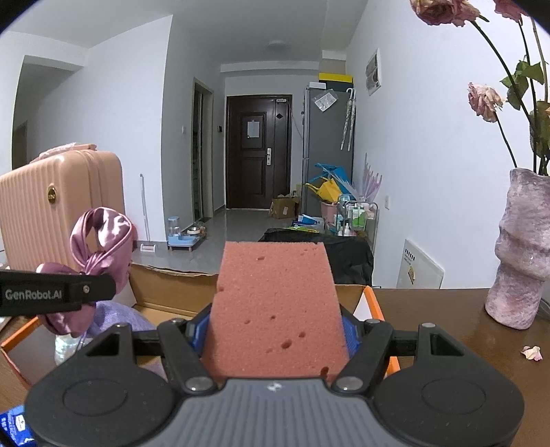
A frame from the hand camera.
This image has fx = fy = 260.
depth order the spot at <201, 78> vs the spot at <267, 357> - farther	spot at <201, 78>
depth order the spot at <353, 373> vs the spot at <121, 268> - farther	spot at <121, 268>
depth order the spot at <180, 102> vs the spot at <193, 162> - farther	spot at <193, 162>
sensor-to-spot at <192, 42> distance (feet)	7.7
